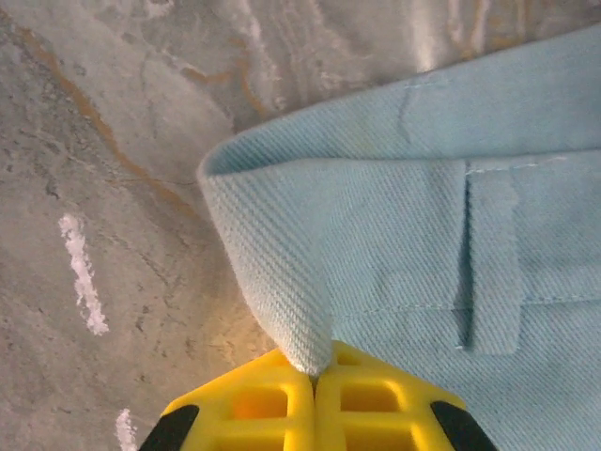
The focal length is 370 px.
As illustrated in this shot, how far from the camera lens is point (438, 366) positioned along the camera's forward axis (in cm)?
10.5

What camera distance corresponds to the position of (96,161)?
8.8 centimetres

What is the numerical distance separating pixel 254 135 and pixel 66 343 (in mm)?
70

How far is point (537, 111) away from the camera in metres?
0.107

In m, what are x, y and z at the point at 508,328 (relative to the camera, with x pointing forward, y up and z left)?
(0.106, -0.030, -0.059)

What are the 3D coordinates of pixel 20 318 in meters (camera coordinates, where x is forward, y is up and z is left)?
(0.089, -0.022, 0.069)

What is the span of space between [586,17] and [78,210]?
151 mm

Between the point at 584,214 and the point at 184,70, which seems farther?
the point at 584,214

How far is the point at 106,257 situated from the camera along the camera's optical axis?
9.1 cm

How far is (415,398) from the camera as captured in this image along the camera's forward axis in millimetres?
63

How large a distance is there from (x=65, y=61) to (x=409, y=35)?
0.284ft

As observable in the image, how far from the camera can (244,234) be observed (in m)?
0.077

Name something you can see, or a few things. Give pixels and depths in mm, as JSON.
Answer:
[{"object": "grey mottled table", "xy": [114, 141], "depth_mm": 89}]

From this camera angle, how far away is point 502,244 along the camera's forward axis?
10.6 centimetres

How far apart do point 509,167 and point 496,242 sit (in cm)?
2.2

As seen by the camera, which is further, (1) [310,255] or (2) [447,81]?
(2) [447,81]

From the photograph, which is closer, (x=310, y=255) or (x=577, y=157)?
(x=310, y=255)

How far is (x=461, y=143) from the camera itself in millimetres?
104
